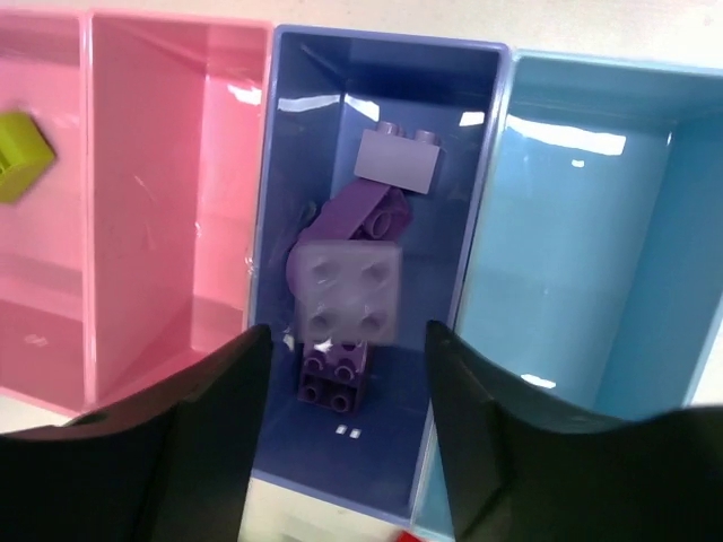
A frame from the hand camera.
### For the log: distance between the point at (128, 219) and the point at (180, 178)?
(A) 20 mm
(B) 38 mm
(B) 38 mm

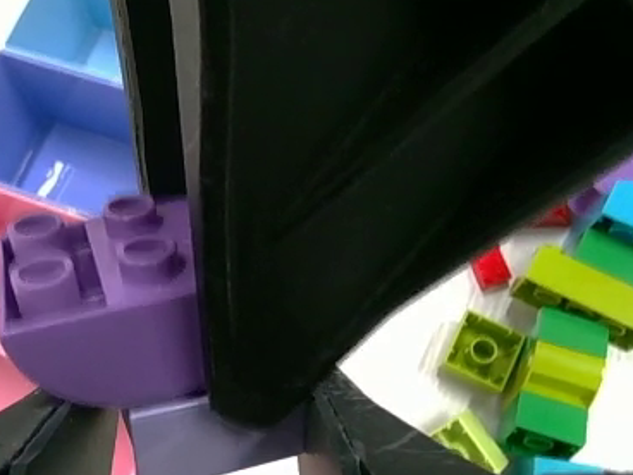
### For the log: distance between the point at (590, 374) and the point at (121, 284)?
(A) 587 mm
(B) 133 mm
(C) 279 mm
(C) 279 mm

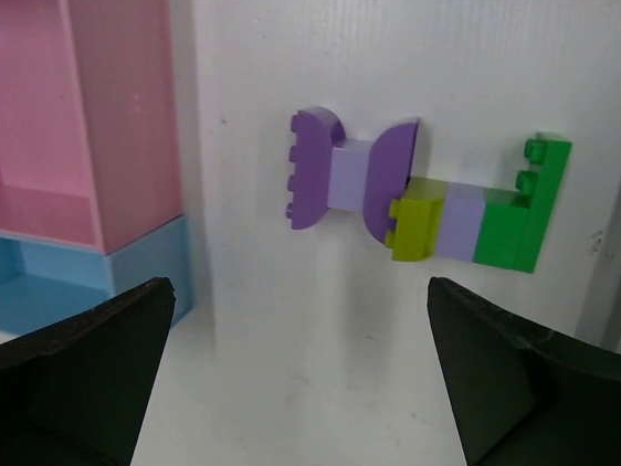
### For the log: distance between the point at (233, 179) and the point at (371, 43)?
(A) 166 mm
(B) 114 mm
(B) 114 mm

